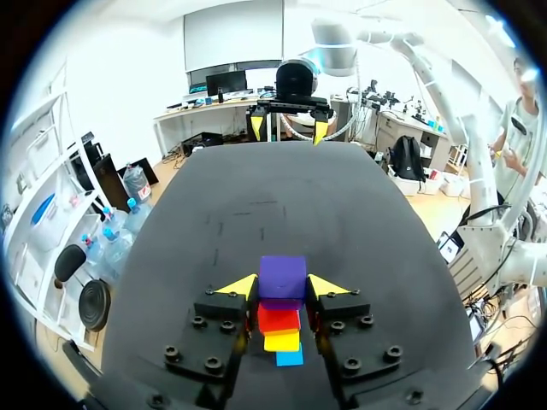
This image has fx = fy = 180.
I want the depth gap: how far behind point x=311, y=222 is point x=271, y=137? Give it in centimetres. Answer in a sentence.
The gap is 208 centimetres.
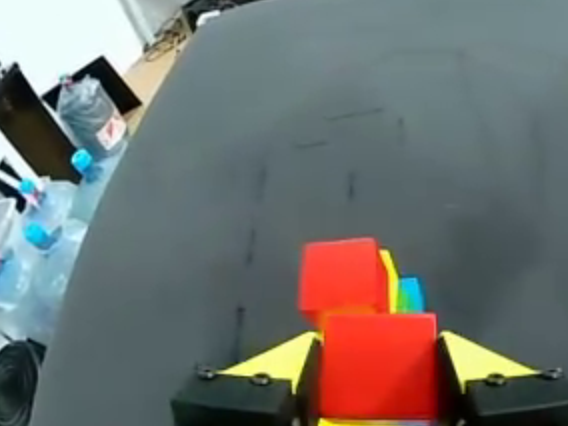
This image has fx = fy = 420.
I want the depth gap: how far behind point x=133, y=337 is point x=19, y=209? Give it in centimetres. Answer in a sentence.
The gap is 105 centimetres.
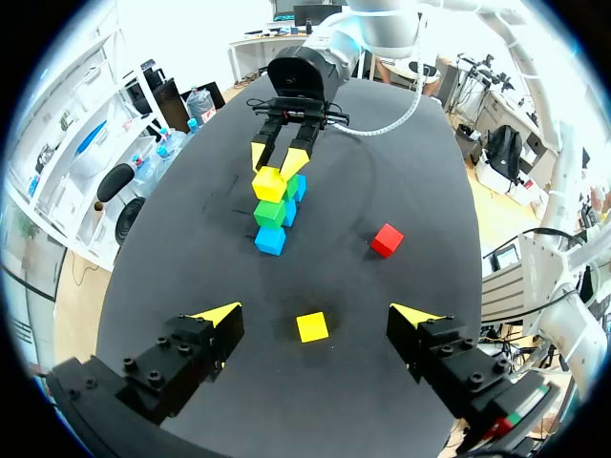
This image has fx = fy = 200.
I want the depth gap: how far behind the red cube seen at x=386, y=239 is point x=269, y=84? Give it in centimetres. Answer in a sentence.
The gap is 29 centimetres.
